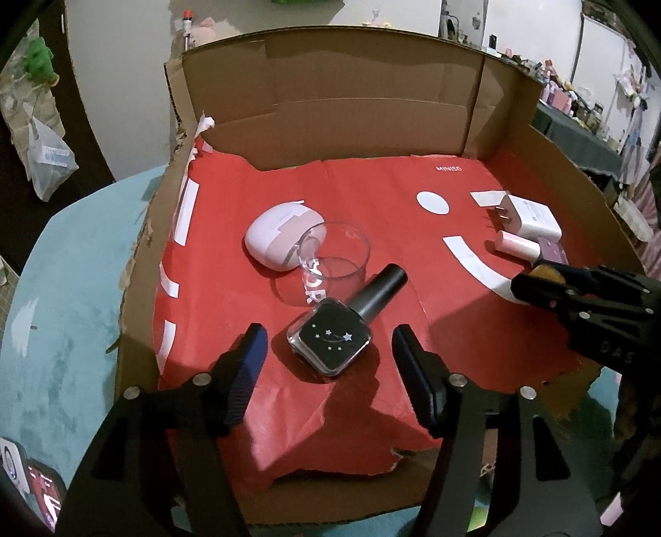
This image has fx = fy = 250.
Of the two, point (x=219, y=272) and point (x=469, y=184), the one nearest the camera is point (x=219, y=272).
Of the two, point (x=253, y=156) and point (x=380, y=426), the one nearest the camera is point (x=380, y=426).
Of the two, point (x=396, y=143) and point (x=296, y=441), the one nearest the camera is point (x=296, y=441).
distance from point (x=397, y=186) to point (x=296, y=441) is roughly 21.6 centimetres
